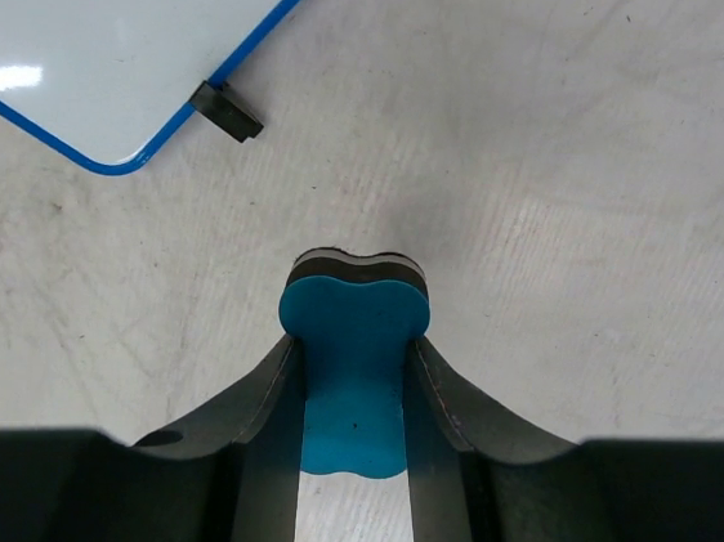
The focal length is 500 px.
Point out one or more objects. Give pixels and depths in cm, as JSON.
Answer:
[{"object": "small blue eraser", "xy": [352, 362], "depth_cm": 14.1}]

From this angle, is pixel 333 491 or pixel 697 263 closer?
pixel 697 263

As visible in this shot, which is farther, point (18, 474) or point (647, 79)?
point (647, 79)

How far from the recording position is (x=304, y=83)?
10.17 inches

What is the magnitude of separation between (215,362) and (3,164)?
0.170 metres

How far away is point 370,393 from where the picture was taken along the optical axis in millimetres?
145

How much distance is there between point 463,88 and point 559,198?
7.3 centimetres

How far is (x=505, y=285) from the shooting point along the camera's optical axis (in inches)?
10.28

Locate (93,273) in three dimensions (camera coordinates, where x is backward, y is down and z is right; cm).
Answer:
(-29.5, 0.2, -15.9)

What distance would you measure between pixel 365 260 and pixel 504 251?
0.136m

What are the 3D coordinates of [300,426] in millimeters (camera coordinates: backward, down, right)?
(-87, 27, -11)

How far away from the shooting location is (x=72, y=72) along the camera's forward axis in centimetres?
22.4

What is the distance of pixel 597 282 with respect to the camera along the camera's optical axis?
255 millimetres

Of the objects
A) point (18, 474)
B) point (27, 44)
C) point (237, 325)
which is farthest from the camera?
point (237, 325)

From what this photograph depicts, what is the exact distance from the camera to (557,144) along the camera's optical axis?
0.250 m

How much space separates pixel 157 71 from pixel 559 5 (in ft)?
0.630

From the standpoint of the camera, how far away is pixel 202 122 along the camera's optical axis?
0.269 meters

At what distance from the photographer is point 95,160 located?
248mm
